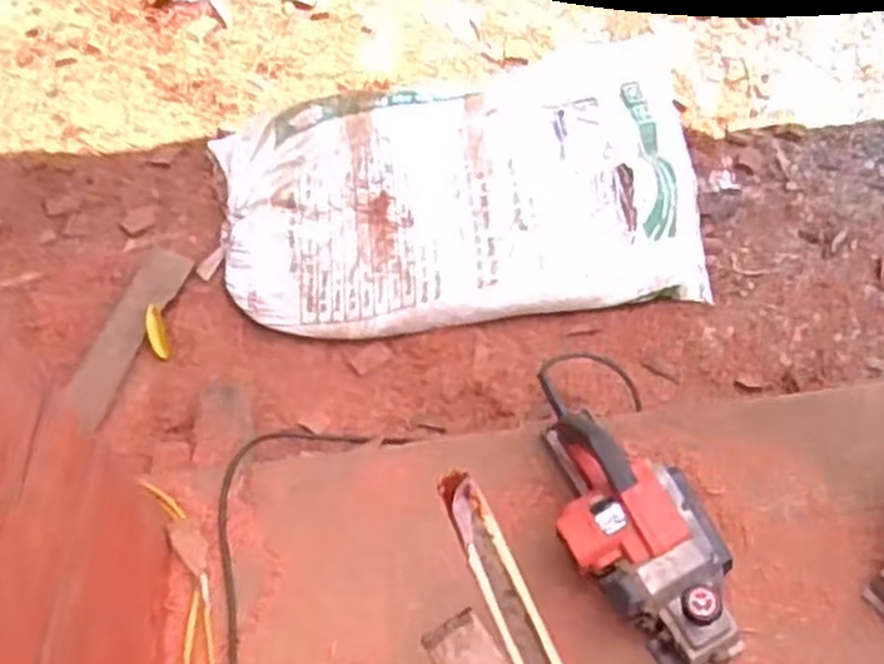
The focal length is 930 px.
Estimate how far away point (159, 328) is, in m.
1.560
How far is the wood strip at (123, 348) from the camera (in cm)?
155.1
